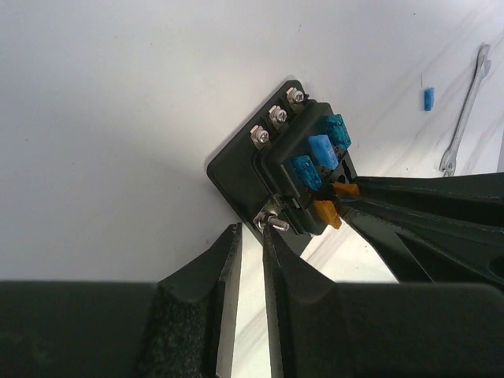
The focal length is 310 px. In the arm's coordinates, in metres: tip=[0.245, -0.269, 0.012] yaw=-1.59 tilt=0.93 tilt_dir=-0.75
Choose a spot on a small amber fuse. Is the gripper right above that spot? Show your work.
Small amber fuse: at (326, 209)
Going straight down, the gripper lands at: (238, 227)
Offset right in the picture ≈ 0.030 m
Offset up in the picture ≈ 0.010 m
Picture right, in the arm's axes = (cos(yaw), sin(yaw)) = (cos(-1.59), sin(-1.59)) = (-0.019, -1.000)
Picture up, in the arm's axes = (-sin(yaw), cos(yaw)) = (1.000, -0.019)
Move = offset right × picture right + offset up × picture up = 0.030 × (-0.019, -1.000) + 0.010 × (1.000, -0.019) = (0.009, -0.030) m
Goal = tip + move = (0.245, -0.269) + (0.009, -0.030) = (0.254, -0.299) m
Distance to move = √(0.009² + (-0.030)²) = 0.031 m
Lined up (within 0.02 m)? 0.031 ≥ 0.02, so no
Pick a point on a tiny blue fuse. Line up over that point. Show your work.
Tiny blue fuse: at (429, 92)
Going straight down, the gripper lands at: (238, 227)
Offset right in the picture ≈ 0.213 m
Offset up in the picture ≈ 0.073 m
Picture right, in the arm's axes = (cos(yaw), sin(yaw)) = (cos(-1.59), sin(-1.59)) = (-0.019, -1.000)
Picture up, in the arm's axes = (-sin(yaw), cos(yaw)) = (1.000, -0.019)
Move = offset right × picture right + offset up × picture up = 0.213 × (-0.019, -1.000) + 0.073 × (1.000, -0.019) = (0.069, -0.214) m
Goal = tip + move = (0.245, -0.269) + (0.069, -0.214) = (0.314, -0.483) m
Distance to move = √(0.069² + (-0.214)²) = 0.225 m
Lined up already (within 0.02 m)? 0.225 ≥ 0.02, so no
